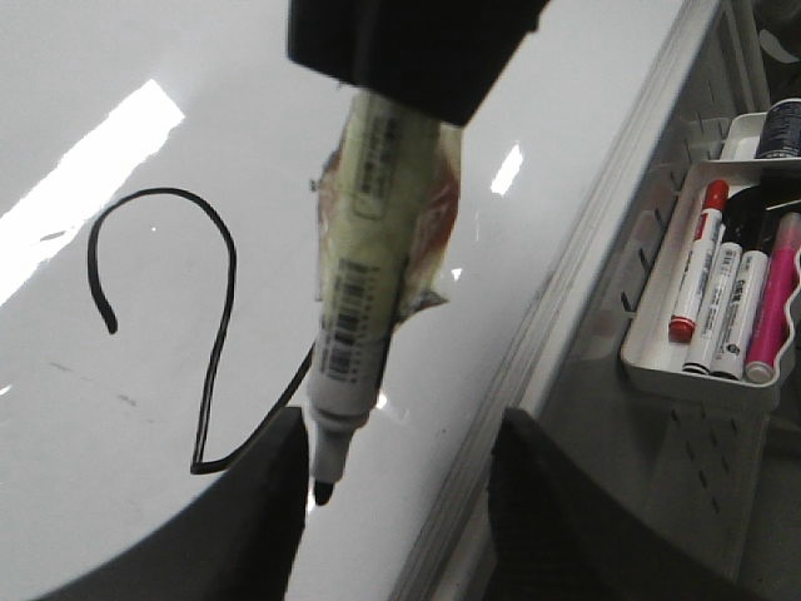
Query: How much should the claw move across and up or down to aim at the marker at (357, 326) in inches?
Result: 0.3 inches to the left, then 0.8 inches up
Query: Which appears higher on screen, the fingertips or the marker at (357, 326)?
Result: the marker at (357, 326)
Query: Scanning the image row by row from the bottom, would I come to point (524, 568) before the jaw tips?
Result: yes
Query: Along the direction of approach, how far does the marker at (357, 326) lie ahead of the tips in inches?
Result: 0.5 inches
